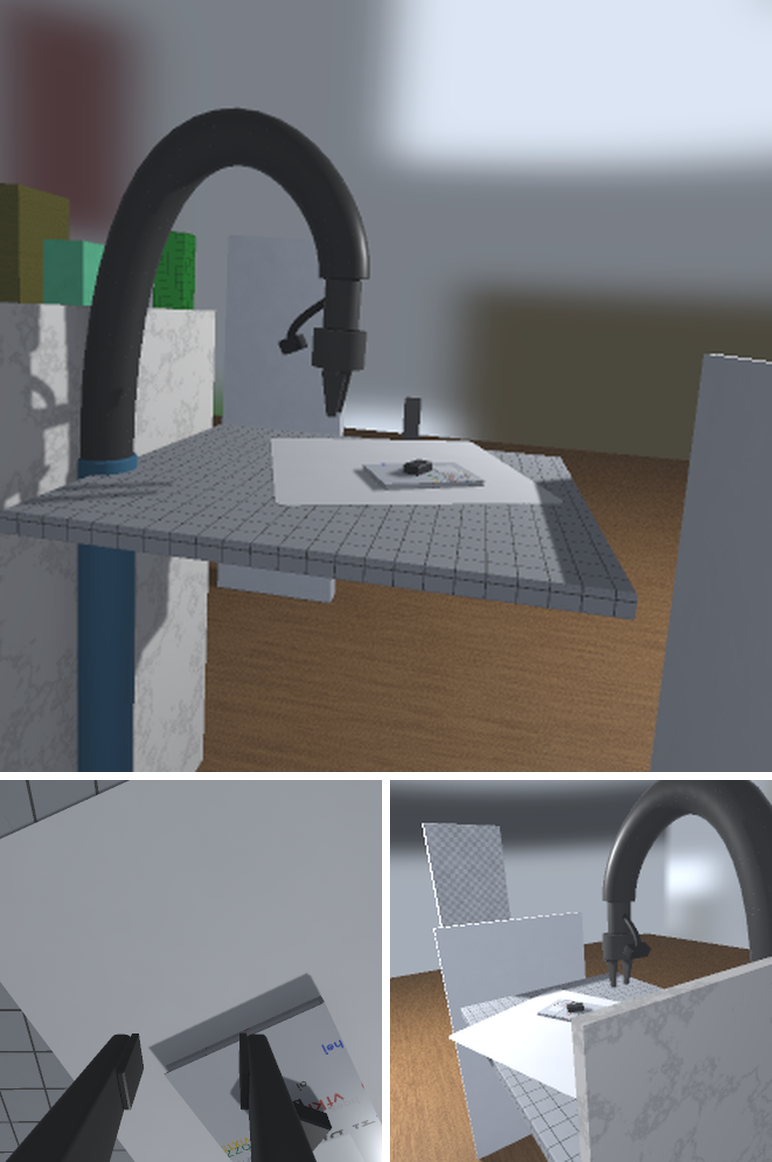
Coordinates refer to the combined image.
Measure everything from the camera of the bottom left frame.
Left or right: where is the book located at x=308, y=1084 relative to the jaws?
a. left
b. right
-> b. right
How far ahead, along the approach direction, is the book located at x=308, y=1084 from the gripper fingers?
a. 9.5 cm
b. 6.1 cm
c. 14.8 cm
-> a. 9.5 cm
